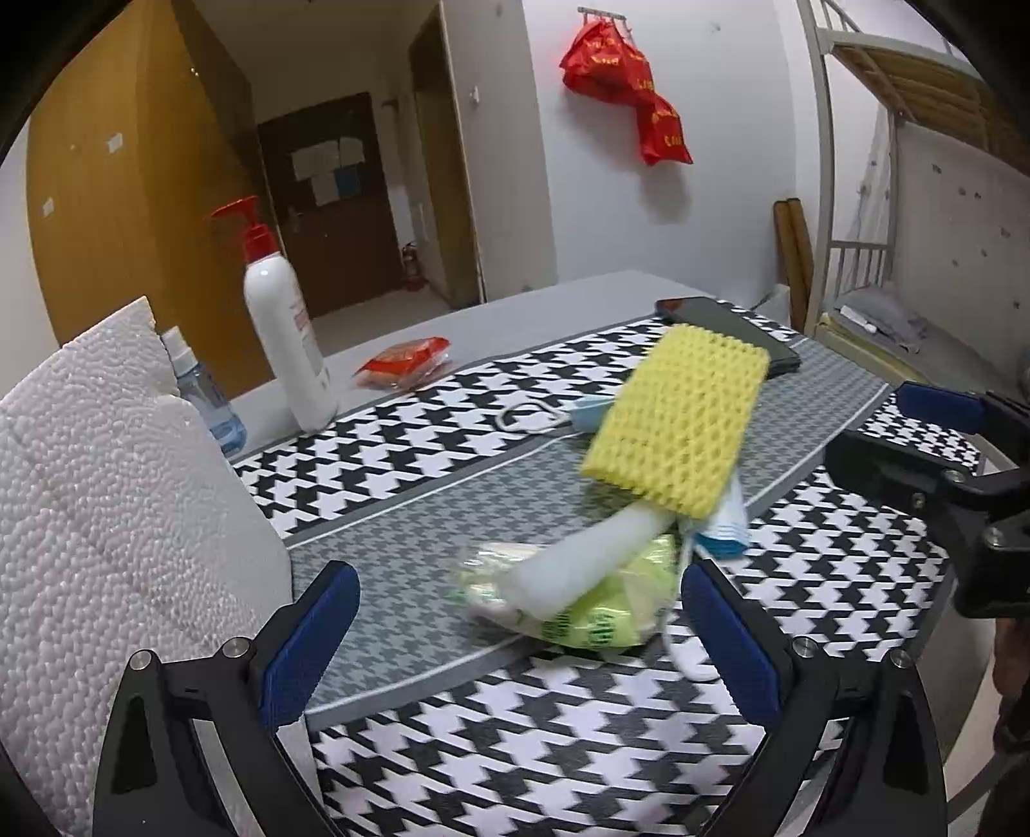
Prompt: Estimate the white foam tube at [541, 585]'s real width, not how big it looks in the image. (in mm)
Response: 19 mm

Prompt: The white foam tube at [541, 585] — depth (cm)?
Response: 11.8 cm

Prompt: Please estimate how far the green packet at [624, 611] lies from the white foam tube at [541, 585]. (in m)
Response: 0.038 m

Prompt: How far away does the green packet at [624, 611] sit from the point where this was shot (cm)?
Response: 13.1 cm

